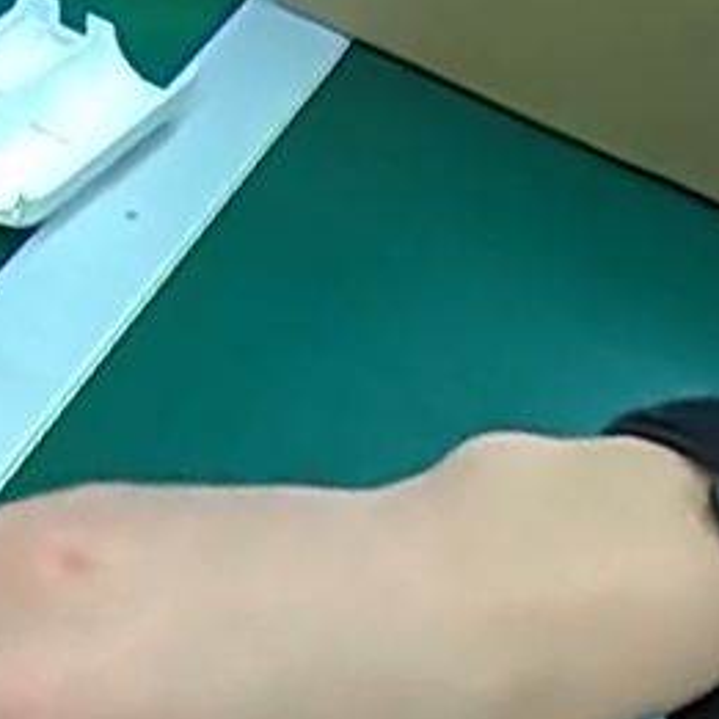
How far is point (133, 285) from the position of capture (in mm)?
468

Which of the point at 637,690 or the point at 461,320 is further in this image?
the point at 461,320

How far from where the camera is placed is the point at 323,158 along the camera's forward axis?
57.6cm

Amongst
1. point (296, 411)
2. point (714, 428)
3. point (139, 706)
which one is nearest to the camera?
point (139, 706)

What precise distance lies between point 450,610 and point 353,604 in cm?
1.6

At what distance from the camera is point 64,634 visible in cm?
26.1

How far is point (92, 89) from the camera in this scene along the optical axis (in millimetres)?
507

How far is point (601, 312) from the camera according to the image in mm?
543

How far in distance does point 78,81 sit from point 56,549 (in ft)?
0.867

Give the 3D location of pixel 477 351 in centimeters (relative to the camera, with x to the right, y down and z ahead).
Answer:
(3.9, -0.3, 56.9)

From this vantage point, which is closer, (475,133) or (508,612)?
(508,612)

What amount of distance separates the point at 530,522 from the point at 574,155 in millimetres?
248

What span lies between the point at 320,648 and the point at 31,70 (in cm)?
28.6

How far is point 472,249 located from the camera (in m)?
0.559

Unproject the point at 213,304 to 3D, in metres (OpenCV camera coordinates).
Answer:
(-0.051, -0.019, 0.601)

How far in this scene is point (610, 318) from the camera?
0.543 m

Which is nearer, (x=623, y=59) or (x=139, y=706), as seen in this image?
(x=139, y=706)

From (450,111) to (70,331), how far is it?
164 mm

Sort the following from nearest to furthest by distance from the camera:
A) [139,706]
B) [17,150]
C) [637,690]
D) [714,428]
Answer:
1. [139,706]
2. [637,690]
3. [714,428]
4. [17,150]

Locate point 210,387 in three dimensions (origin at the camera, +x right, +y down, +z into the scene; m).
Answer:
(-0.053, 0.010, 0.605)

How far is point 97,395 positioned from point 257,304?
0.224 ft

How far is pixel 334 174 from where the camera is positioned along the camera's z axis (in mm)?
576

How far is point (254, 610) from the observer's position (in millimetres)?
270
